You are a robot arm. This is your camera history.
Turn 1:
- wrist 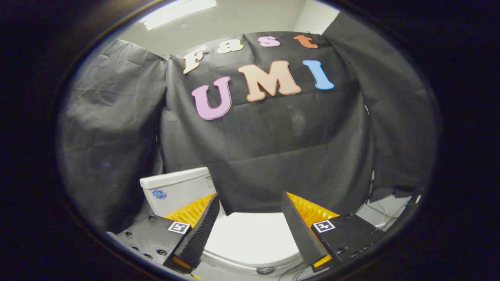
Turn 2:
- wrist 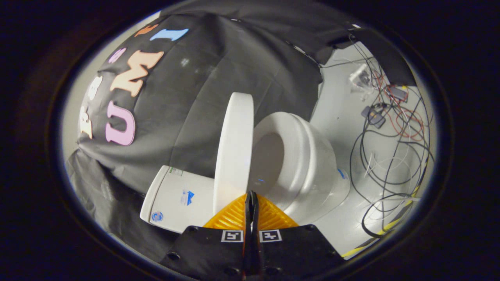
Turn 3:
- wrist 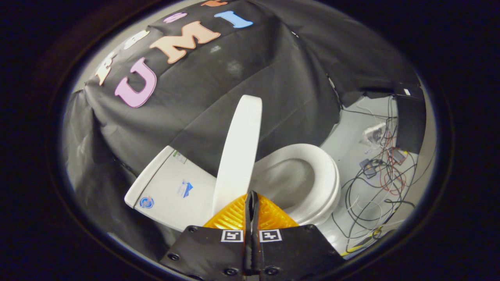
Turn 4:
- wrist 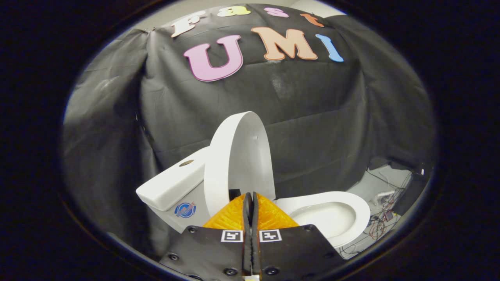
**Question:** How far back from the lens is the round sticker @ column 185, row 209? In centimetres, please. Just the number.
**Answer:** 19.1

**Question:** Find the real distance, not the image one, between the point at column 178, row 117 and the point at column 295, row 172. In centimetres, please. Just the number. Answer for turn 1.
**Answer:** 90.1

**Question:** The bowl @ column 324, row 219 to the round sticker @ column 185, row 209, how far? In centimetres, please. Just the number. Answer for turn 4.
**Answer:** 46.5

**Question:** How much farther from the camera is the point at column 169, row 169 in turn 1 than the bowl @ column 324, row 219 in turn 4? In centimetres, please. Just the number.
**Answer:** 39.5

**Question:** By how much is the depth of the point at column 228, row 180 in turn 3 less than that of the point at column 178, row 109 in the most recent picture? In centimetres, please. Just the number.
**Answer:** 40.2

